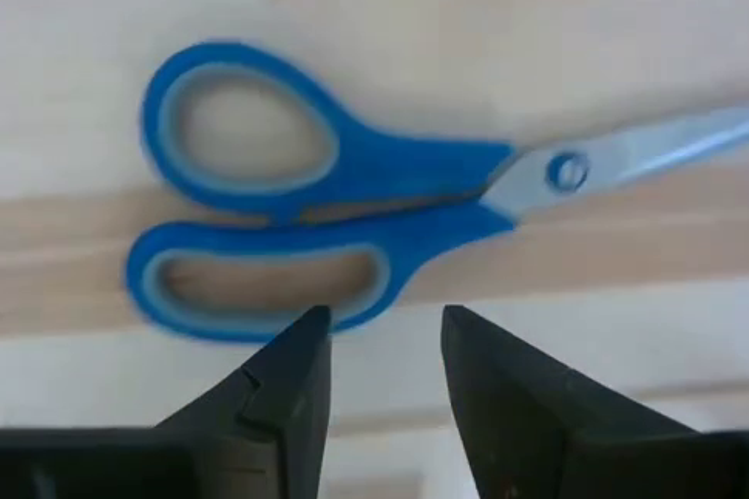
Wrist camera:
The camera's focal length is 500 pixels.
Which way, up or down in its own camera frame, should the end effector shift to point directly at the scissors?
=> Camera frame says up.
how far do the fingers have to go forward to get to the scissors
=> 3.2 centimeters ahead.
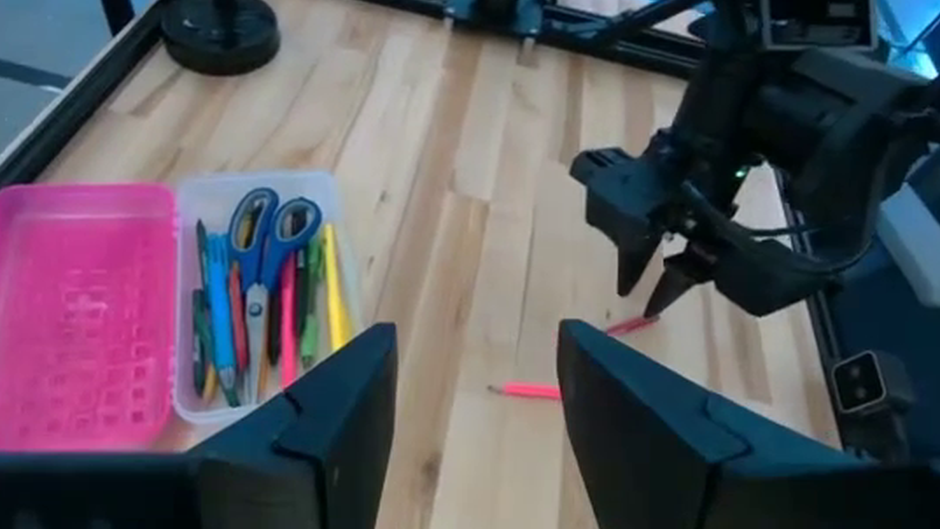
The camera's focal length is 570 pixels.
how far do the fingers have to go forward to get to the blue-handled scissors
=> 34.7 centimeters ahead.
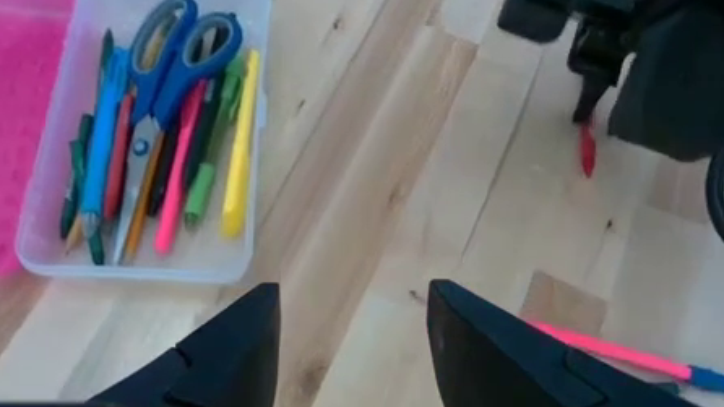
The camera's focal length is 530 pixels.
how far do the fingers have to go forward to get to the pink pencil seen at (x=192, y=106)
=> 25.5 centimeters ahead.
